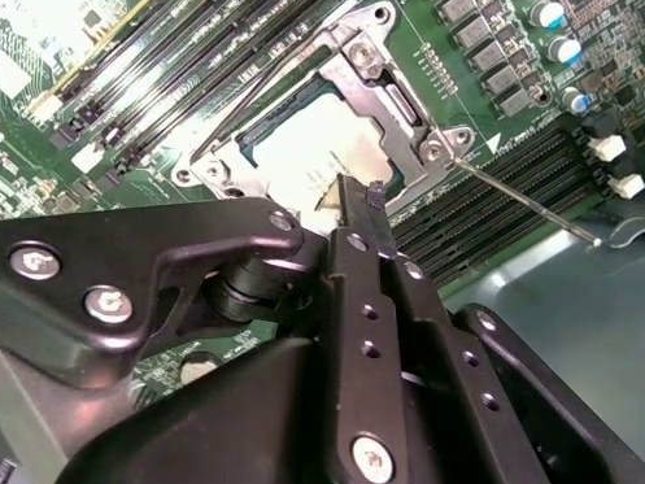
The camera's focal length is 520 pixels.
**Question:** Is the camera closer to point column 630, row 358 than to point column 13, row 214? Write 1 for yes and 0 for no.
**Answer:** 1

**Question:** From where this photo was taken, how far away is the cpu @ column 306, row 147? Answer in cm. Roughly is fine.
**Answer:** 19

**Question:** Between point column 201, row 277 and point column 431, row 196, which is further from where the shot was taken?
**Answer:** point column 431, row 196

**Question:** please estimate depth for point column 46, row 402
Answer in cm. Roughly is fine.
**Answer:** 6

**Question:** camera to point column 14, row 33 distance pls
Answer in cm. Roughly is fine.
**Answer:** 17

